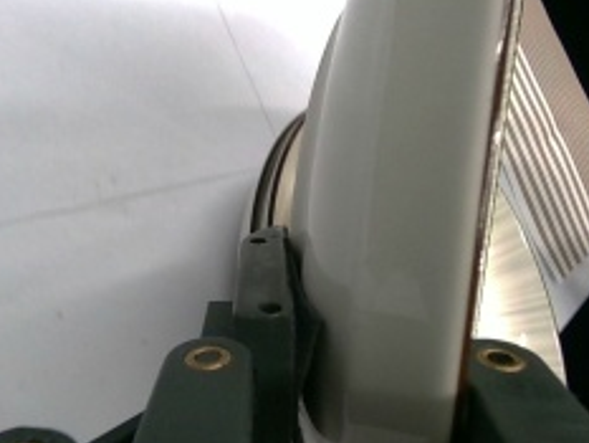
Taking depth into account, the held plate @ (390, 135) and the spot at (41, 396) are 11.5 centimetres apart.
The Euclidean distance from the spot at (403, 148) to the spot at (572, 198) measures 45.8 centimetres.
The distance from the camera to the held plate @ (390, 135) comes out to 6.5 centimetres.
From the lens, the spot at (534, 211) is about 40.5 centimetres away.
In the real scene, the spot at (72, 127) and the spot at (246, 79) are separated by 8.9 centimetres, point to point.
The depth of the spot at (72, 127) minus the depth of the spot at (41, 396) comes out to 3.5 centimetres.
